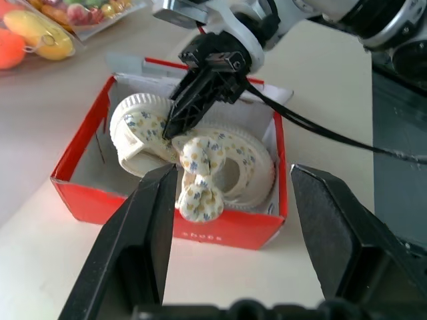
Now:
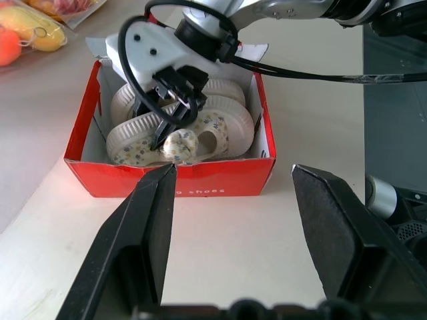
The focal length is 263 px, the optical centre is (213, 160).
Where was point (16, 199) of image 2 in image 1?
out of view
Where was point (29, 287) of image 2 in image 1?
out of view
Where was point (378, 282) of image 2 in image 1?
on the gripper
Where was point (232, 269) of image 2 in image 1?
out of view
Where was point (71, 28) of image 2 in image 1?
[81, 40]
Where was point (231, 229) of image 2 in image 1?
[225, 281]
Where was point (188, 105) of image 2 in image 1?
moved
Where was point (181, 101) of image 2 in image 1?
moved
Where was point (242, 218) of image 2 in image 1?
[238, 270]
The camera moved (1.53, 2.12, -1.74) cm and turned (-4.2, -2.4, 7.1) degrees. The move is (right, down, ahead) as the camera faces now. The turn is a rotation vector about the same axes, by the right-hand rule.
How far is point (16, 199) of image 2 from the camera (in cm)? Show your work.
In image 1: out of view, so can't triangulate
Depth ≈ 26.4 cm
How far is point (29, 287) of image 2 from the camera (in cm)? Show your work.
In image 1: out of view, so can't triangulate
Depth ≈ 22.6 cm
